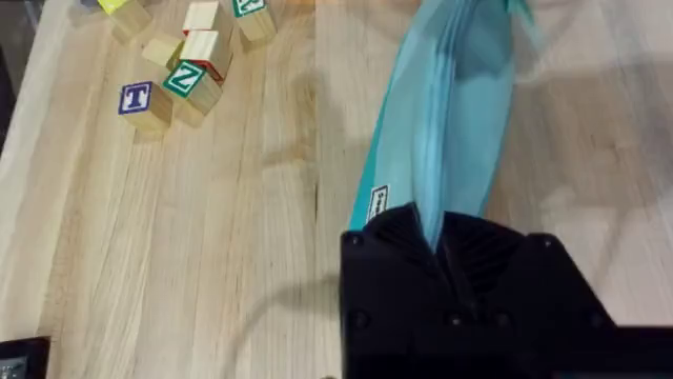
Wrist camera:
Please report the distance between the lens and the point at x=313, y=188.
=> I'd estimate 297 mm.
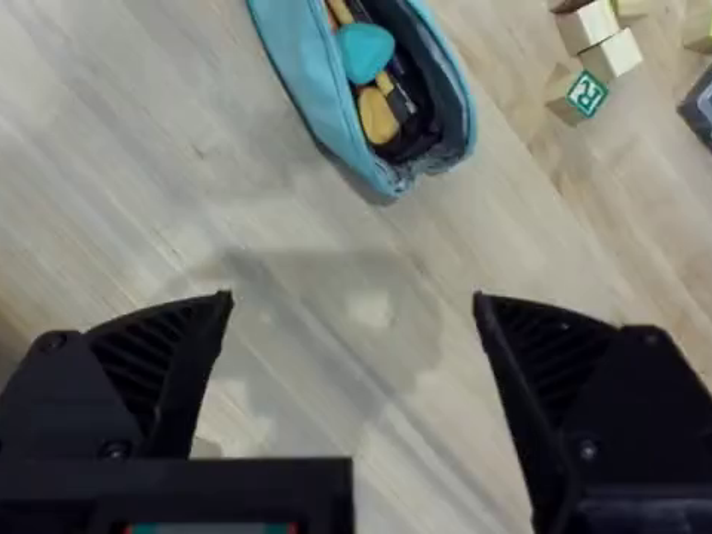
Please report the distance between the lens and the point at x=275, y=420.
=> I'd estimate 438 mm.
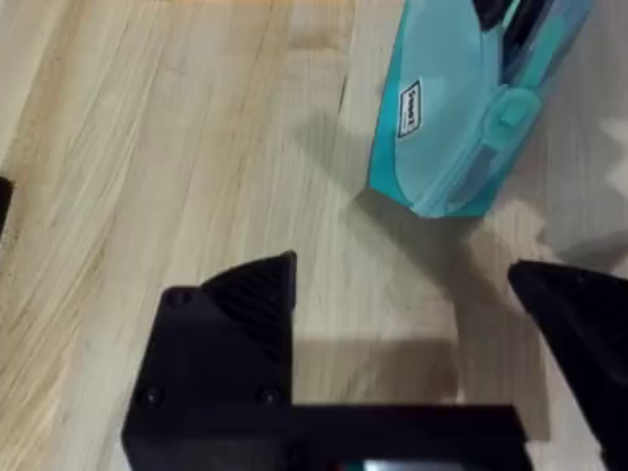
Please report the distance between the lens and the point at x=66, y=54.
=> I'd estimate 356 mm.
